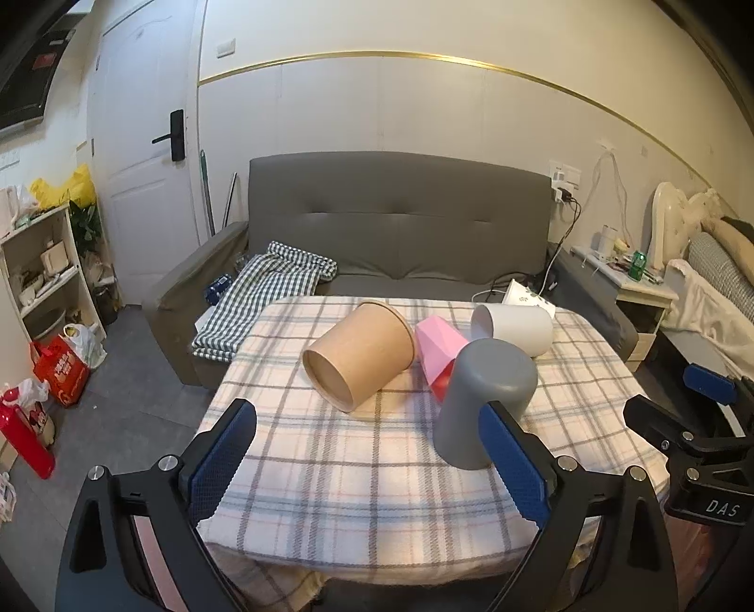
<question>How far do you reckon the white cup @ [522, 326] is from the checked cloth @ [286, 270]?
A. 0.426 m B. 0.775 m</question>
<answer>B</answer>
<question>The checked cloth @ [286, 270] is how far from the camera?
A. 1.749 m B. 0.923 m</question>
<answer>B</answer>
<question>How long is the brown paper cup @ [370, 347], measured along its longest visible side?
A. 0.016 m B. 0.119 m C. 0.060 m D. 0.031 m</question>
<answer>B</answer>
